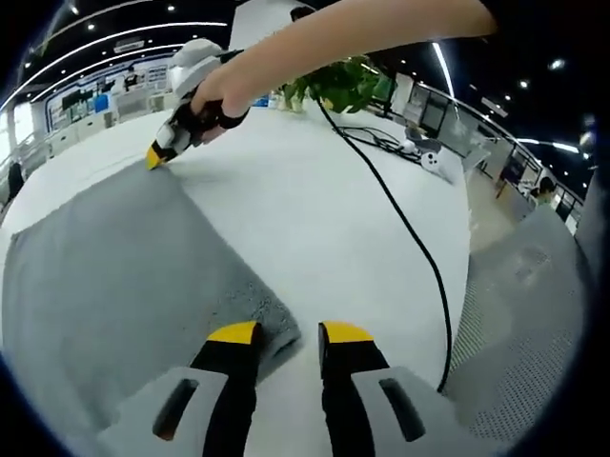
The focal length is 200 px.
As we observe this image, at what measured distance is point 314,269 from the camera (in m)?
0.171

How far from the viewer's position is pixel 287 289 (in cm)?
15.2

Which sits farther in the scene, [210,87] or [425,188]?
[425,188]

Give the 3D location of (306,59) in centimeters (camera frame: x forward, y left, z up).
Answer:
(12.1, -0.7, 14.2)

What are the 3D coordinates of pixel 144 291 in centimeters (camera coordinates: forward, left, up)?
(12.3, 12.2, -4.8)

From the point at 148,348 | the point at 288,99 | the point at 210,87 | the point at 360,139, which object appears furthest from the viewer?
the point at 288,99

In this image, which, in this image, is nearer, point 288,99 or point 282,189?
point 282,189

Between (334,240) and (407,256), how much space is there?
88 mm

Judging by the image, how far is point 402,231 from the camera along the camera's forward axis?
234 millimetres

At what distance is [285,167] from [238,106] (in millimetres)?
148

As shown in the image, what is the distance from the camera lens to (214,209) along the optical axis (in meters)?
0.207

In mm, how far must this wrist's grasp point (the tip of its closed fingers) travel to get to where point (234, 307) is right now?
43

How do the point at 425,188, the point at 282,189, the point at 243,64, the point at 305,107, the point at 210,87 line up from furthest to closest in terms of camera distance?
1. the point at 305,107
2. the point at 425,188
3. the point at 282,189
4. the point at 210,87
5. the point at 243,64

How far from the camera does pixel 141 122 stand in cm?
52.3

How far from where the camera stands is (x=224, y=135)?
39.5 centimetres

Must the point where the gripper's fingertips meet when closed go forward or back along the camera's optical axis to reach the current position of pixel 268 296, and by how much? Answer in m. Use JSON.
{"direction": "forward", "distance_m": 0.020}

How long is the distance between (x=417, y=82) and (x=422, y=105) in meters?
0.789

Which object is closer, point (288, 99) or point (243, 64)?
point (243, 64)

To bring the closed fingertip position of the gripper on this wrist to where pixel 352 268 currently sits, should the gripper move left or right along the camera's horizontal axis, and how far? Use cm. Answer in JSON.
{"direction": "right", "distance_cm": 5.2}

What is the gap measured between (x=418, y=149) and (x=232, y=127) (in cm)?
65.4

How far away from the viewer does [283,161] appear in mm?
323

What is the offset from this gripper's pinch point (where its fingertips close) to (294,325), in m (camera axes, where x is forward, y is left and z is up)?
(0.005, -0.001, -0.014)

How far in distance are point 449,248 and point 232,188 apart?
12.10 inches

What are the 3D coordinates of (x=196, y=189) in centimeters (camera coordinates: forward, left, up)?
(23.0, 12.7, 5.3)

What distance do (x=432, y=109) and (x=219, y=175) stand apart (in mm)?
6898

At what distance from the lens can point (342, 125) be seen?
0.662m

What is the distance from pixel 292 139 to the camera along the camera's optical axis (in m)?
0.422
